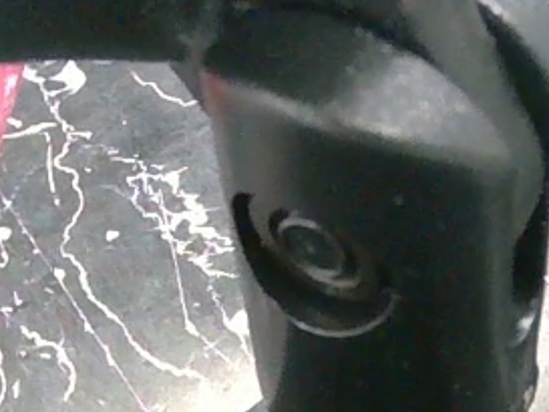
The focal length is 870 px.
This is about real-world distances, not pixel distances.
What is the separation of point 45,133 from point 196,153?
0.07m

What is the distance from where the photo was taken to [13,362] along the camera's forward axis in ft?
1.19

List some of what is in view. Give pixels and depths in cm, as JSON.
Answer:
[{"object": "clip joint", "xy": [383, 252], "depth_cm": 6.2}]

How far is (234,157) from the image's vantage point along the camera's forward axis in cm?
6.3

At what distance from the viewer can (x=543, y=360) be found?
12.68 inches

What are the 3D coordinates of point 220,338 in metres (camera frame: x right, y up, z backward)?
(-0.020, -0.053, -0.352)

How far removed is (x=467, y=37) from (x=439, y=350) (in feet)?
0.08

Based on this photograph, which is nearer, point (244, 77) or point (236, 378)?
point (244, 77)

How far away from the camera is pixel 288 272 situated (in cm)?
7.0

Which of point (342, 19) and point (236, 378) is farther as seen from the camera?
point (236, 378)

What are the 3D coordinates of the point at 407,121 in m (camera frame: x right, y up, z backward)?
(0.009, 0.006, -0.057)

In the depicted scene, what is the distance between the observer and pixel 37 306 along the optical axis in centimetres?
37.5

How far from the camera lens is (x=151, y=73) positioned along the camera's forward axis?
44.2 cm

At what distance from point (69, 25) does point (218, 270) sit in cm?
31.5

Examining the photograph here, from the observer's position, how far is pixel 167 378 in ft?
1.14

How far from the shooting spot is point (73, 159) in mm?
418

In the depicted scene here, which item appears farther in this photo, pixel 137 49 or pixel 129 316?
pixel 129 316
